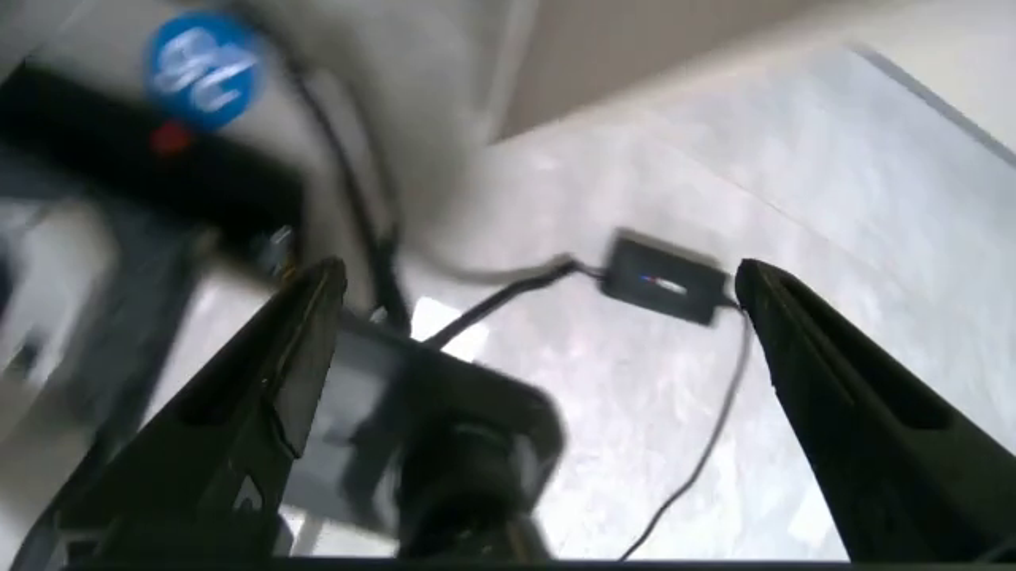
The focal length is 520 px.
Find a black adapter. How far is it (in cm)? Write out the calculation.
Pixel: (658, 279)
Endpoints: (659, 311), (677, 253)
Apparent size = sqrt((677 - 659)**2 + (311 - 253)**2) = 61 px
Physical size ~ 9.6 cm
Depth = focal length * physical size / apparent size = 520 * 9.6 / 61 = 81.8 cm
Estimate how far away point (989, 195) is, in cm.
96.8
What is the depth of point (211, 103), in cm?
49.5
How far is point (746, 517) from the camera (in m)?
1.017
